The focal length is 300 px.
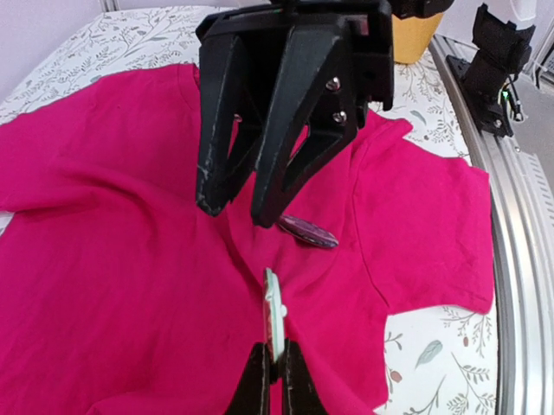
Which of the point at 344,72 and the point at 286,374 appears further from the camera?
the point at 344,72

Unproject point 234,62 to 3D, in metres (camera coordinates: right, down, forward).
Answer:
(-0.017, -0.061, 0.116)

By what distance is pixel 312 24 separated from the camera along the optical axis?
103 mm

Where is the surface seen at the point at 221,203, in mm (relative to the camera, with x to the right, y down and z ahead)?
(-23, 0, 124)

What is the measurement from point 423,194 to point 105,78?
1.363 ft

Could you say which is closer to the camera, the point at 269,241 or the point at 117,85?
the point at 269,241

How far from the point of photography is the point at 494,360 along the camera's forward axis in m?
0.176

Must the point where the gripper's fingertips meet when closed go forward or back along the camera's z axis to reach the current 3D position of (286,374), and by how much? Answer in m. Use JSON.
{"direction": "back", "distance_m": 0.022}

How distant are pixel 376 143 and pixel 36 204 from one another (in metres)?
0.348

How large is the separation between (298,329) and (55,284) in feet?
0.650

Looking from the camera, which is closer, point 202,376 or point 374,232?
point 202,376

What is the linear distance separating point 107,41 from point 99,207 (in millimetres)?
366

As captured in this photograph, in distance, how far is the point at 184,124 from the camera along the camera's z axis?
11.44 inches

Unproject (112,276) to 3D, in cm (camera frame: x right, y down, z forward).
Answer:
(-12.7, 5.7, 20.2)

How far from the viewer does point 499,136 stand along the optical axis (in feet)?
1.062

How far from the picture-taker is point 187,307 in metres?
0.195

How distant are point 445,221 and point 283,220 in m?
0.152

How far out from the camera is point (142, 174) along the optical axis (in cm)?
25.5

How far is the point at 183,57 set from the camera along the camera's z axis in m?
0.371

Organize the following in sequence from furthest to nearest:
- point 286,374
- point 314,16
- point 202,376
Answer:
1. point 202,376
2. point 314,16
3. point 286,374

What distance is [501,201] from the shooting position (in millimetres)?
264

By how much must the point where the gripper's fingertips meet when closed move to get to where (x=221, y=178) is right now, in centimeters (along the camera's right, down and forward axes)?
(-2.2, -6.2, 2.6)

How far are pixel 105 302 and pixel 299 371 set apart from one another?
0.182 meters

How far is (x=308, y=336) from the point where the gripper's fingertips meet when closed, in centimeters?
10.4

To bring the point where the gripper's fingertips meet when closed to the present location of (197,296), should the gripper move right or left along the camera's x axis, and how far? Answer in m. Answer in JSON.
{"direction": "left", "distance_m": 0.055}

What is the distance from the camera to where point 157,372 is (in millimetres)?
168

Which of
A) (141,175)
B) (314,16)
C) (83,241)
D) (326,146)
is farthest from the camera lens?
(141,175)
